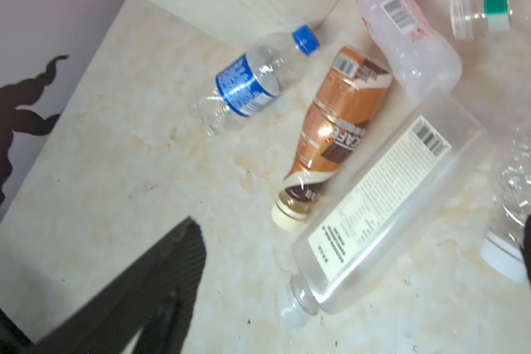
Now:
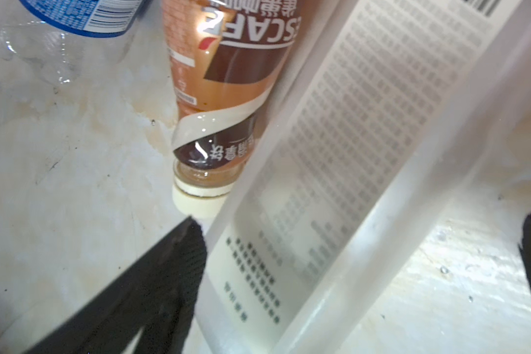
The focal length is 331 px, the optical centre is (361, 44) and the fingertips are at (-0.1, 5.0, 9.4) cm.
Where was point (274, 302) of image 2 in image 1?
[342, 253]
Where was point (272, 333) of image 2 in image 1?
[339, 268]
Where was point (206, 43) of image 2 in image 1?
[328, 140]
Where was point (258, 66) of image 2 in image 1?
[339, 155]
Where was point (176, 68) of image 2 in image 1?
[307, 146]
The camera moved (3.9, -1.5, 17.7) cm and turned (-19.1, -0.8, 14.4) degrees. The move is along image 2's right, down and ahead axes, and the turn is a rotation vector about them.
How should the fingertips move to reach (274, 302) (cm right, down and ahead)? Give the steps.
In image 1: (342, 253)
Lens distortion: small
With the camera's turn undone = (342, 253) rotated by (19.1, 0.8, -14.4) degrees = (382, 120)
Parallax in y = 120 - 302 = -182 px
Pixels from centre = 120 - 44 = 76 px
Depth = (focal length × move down - pixels from centre × move ahead) / parallax = (331 × (-1.5) - 76 × 17.7) / (-182) = (-496.5 - 1345.2) / (-182) = -1841.7 / (-182) = 10.1 cm
Right of the camera ≈ -2.7 cm
Down from the camera ≈ 7.4 cm
Offset = (right, down, depth) - fingertips = (-2.7, 7.4, 10.1) - (-0.1, 5.0, 9.4) = (-2.6, 2.4, 0.7) cm
Between the fingers? no
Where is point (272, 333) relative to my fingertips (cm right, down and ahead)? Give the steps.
In image 1: (339, 268)
Lens distortion: small
With the camera's turn undone = (339, 268) rotated by (19.1, 0.8, -14.4) degrees = (382, 132)
Parallax in y = 132 - 333 = -201 px
Pixels from centre = 132 - 44 = 88 px
Depth = (focal length × move down - pixels from centre × move ahead) / parallax = (331 × (-1.5) - 88 × 17.7) / (-201) = (-496.5 - 1557.6) / (-201) = -2054.1 / (-201) = 10.2 cm
Right of the camera ≈ -2.7 cm
Down from the camera ≈ 8.4 cm
Offset = (right, down, depth) - fingertips = (-2.7, 8.4, 10.2) - (-0.1, 5.0, 9.4) = (-2.6, 3.4, 0.8) cm
Between the fingers? no
